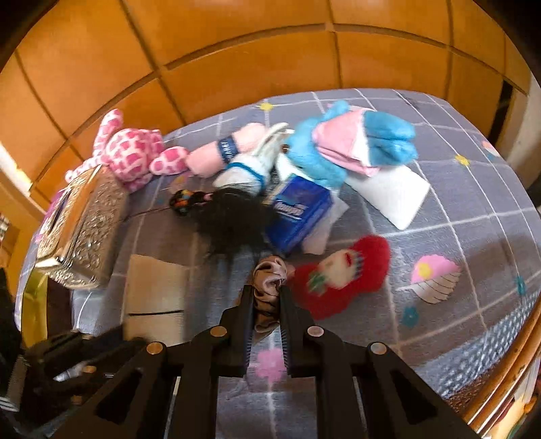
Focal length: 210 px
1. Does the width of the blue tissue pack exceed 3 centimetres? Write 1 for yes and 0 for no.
1
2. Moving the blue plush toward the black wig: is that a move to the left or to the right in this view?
left
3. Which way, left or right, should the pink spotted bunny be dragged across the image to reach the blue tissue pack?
right
